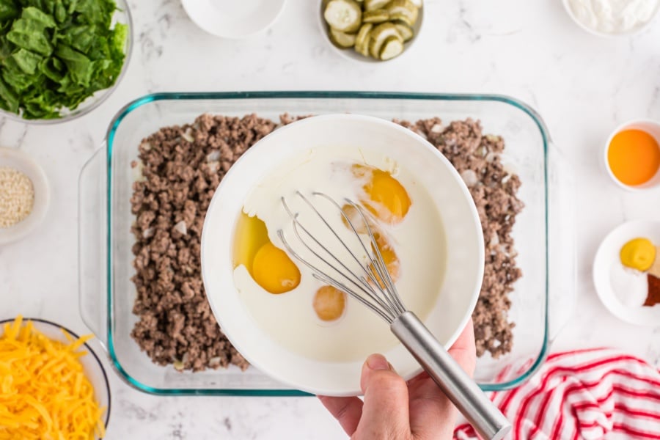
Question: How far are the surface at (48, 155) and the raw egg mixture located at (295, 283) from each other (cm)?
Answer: About 26.6 centimetres apart.

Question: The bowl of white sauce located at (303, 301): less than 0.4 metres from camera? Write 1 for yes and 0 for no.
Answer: 0

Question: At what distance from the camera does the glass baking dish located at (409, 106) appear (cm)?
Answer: The glass baking dish located at (409, 106) sits about 71.3 centimetres away.

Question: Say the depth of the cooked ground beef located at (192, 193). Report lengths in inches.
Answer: About 27.0 inches from the camera.

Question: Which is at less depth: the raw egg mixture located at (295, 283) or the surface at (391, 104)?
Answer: The raw egg mixture located at (295, 283) is closer to the camera.

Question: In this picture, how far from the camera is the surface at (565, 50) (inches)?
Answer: The depth is 30.0 inches.

